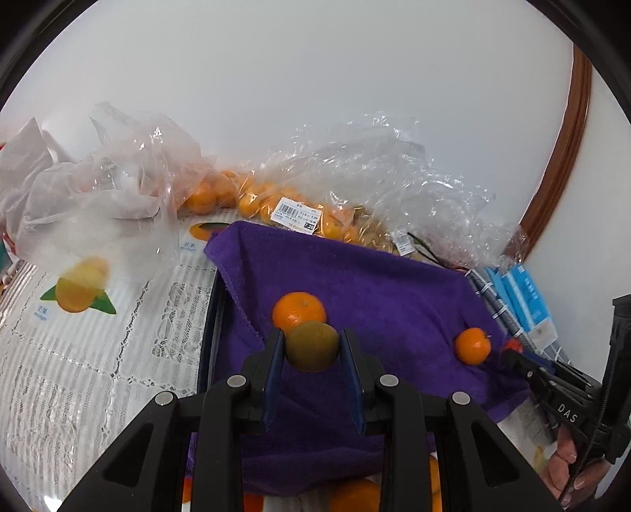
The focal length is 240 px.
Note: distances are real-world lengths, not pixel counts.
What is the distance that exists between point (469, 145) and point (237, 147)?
42.8 cm

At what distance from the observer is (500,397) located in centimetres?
18.3

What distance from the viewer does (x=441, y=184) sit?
1.162ft

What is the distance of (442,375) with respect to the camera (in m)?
0.196

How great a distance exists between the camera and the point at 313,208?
30.1 centimetres

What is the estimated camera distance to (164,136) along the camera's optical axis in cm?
14.1

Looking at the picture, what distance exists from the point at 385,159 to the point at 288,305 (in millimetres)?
302

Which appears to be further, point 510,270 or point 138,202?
point 510,270

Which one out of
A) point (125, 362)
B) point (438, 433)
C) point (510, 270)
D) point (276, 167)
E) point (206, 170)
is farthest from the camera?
point (510, 270)

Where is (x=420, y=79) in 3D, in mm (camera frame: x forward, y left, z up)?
(272, -183, 322)

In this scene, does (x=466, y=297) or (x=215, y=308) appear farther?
(x=466, y=297)

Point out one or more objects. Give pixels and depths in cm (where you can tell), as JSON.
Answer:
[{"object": "purple towel", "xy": [379, 292], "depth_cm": 26.6}, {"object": "brownish-green fruit", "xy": [312, 345], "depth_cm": 10.6}, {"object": "worktop", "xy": [79, 366]}]

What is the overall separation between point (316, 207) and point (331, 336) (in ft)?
0.737

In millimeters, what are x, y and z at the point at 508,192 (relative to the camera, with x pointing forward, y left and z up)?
(421, -490, 201)

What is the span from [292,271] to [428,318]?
16.8 centimetres

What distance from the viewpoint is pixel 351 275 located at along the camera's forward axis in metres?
0.264

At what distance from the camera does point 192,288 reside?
0.190 meters

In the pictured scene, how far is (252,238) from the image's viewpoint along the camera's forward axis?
22.2 cm
